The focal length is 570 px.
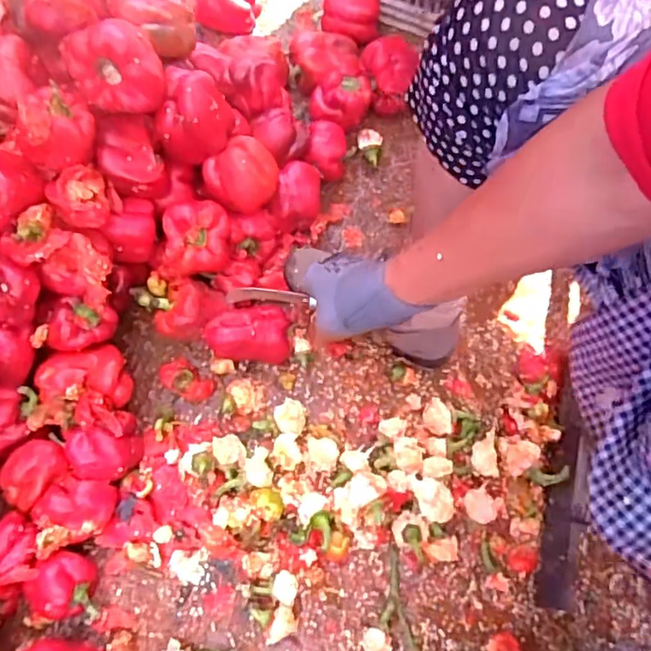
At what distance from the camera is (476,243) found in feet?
1.235

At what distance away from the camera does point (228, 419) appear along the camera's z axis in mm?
726

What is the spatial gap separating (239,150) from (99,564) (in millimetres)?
522

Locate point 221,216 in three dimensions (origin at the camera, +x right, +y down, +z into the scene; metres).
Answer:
(-0.128, -0.134, 0.709)

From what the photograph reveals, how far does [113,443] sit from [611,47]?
60.1cm

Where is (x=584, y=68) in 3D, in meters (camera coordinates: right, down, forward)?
(0.157, -0.155, 0.346)

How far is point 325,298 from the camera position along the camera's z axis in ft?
1.644

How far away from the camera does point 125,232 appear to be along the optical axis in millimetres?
681

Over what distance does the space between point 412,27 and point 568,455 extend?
28.80 inches

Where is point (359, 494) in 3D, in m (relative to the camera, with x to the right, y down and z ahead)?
(0.039, 0.191, 0.647)

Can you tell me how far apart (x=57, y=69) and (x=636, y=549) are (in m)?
0.746

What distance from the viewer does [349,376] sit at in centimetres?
75.4

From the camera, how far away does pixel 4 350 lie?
2.087ft

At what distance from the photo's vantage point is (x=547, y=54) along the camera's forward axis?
0.353 metres

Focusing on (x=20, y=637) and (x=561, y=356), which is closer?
(x=20, y=637)

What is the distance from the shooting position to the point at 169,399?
0.748 m

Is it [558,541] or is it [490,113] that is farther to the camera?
[558,541]

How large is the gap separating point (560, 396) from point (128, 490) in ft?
1.791

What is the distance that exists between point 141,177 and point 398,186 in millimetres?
385

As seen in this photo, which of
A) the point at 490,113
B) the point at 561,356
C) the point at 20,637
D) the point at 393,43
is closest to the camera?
the point at 490,113

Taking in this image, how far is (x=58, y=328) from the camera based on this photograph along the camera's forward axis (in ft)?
2.164

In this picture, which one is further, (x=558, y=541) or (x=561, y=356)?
(x=561, y=356)

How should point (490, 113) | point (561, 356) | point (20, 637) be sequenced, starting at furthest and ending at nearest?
point (561, 356), point (20, 637), point (490, 113)
